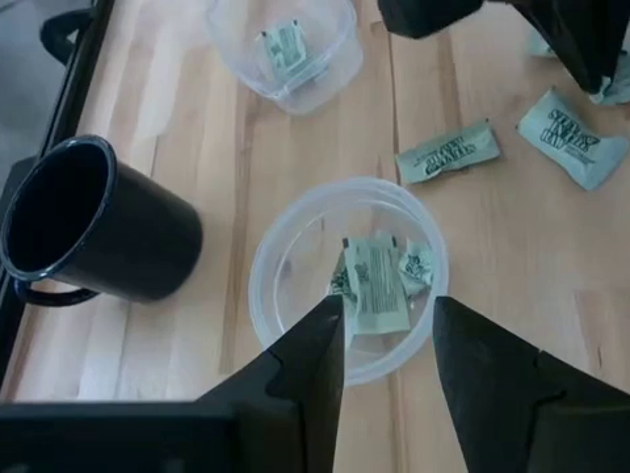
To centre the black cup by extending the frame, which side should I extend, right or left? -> Left
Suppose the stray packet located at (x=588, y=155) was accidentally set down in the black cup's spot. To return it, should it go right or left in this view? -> Right
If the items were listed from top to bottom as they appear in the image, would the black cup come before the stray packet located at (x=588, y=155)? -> No
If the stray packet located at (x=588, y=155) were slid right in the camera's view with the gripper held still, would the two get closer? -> No
